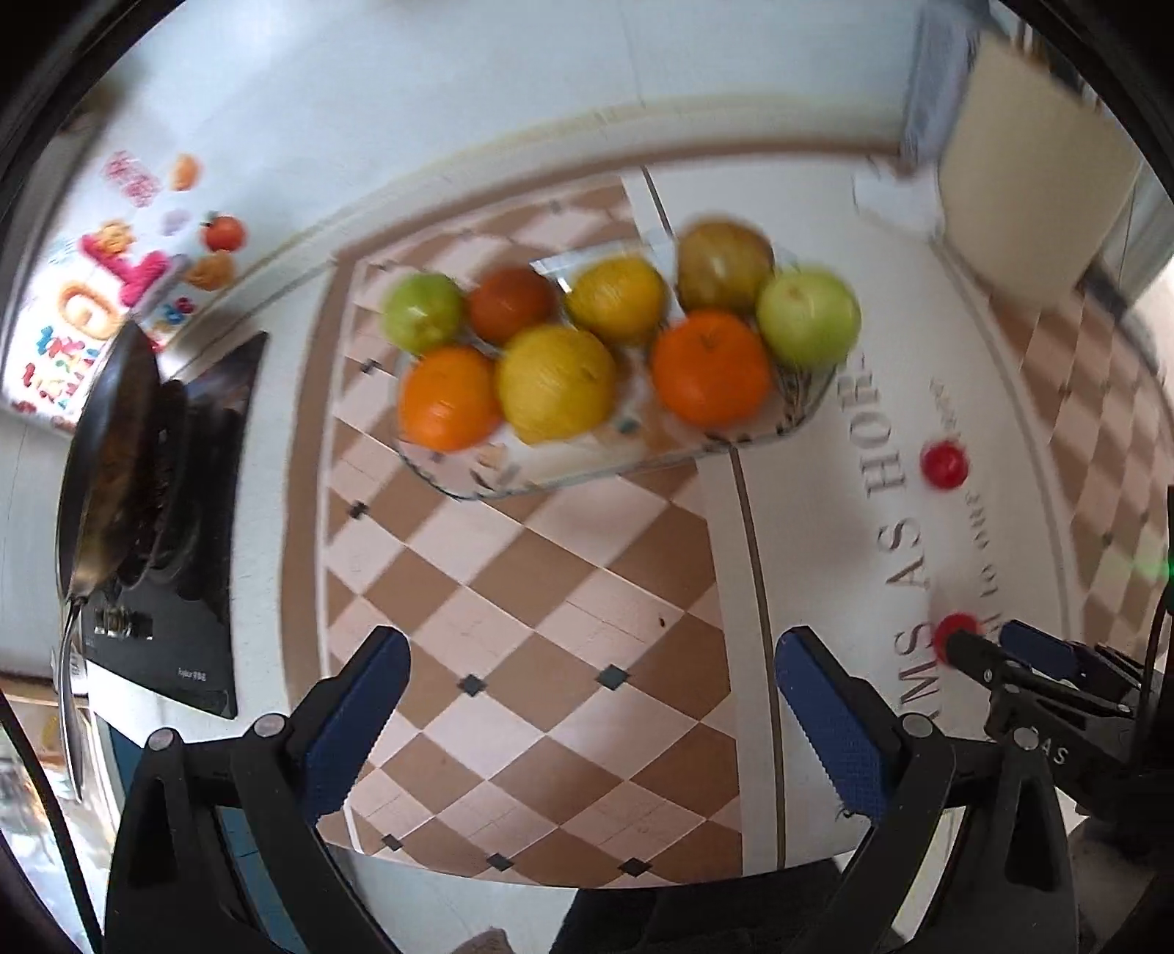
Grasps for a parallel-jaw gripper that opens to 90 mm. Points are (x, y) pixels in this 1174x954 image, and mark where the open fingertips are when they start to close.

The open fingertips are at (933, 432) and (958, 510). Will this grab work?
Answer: Yes

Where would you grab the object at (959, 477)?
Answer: [[919, 434], [958, 508]]

